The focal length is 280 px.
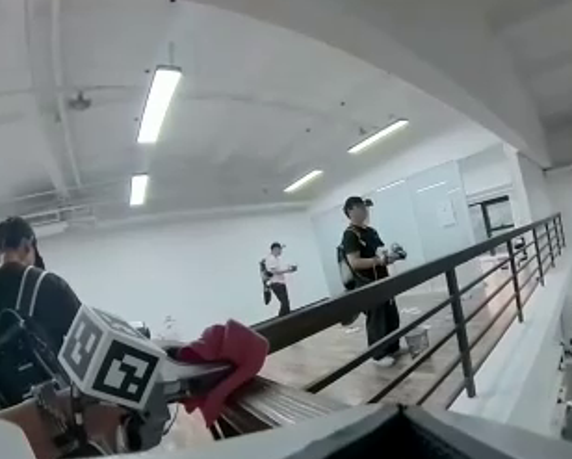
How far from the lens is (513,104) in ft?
8.50

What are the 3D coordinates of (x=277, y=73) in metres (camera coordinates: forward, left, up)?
(3.651, 0.213, 2.015)

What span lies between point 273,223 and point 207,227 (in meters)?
1.56

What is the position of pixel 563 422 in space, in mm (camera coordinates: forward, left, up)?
(2185, -3928, -2981)

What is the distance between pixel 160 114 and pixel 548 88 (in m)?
5.62

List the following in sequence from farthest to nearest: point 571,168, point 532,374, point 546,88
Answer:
point 571,168 → point 546,88 → point 532,374

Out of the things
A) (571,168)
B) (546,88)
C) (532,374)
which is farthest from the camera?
(571,168)

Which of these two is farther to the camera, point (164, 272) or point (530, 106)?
point (164, 272)

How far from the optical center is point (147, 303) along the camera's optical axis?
563.9 centimetres

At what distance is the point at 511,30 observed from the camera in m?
2.42

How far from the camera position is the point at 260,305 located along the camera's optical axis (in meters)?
6.57

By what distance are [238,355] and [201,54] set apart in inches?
139.55

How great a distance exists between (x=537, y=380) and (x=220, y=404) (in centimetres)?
223.3

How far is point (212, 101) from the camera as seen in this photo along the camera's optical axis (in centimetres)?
402.2

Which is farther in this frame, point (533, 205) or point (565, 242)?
point (565, 242)

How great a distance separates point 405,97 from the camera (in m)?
4.29

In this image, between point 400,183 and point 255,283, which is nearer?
point 400,183

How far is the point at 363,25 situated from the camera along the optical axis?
112.3 centimetres

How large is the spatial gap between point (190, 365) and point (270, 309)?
6.51m

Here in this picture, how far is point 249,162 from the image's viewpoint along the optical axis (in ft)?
20.99

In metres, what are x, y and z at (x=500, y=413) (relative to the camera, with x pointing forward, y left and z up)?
(0.932, -1.001, -0.940)

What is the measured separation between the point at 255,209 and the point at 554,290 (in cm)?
615.9

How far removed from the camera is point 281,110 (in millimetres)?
4526
